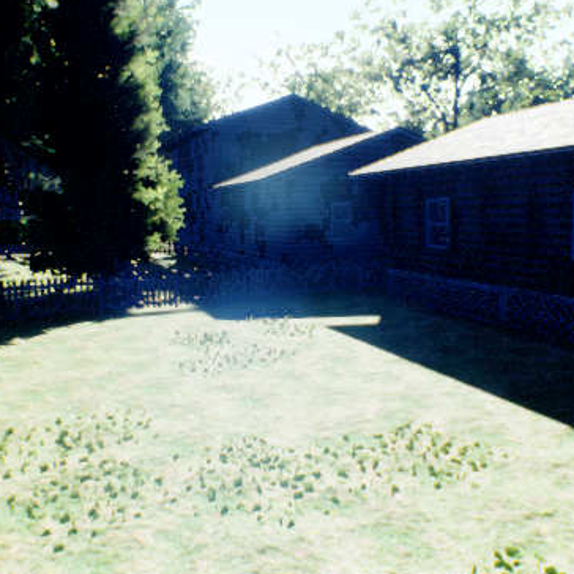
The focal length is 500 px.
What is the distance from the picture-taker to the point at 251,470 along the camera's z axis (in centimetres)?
655

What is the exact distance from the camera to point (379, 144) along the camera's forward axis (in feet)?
71.4

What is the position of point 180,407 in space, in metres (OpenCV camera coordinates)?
(-1.83, 2.02, 8.58)

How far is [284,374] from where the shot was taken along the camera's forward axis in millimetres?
10281

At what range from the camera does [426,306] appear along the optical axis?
56.0 feet

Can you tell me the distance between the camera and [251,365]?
10.9m

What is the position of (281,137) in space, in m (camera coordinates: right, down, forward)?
(-0.41, -9.18, 30.43)

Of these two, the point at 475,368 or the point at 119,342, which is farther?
the point at 119,342

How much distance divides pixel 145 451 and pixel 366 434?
3.16 m

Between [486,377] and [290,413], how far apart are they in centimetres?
416

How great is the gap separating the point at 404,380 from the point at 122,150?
1465cm

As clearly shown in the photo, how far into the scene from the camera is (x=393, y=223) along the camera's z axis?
18.1m

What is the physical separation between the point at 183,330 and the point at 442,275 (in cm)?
818

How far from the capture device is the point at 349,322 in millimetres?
14907

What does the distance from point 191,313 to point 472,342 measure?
8554mm

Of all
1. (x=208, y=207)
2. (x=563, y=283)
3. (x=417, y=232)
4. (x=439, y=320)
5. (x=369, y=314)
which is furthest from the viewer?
(x=208, y=207)

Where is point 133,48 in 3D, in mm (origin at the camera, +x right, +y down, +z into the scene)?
(-5878, -9108, 18348)

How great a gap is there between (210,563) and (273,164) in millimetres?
22554

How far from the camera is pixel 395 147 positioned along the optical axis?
871 inches

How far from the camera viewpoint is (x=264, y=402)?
8792mm

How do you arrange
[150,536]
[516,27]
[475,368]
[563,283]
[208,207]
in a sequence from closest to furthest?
[150,536], [475,368], [563,283], [208,207], [516,27]

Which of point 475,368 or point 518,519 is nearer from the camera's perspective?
point 518,519

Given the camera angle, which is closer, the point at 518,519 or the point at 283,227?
the point at 518,519
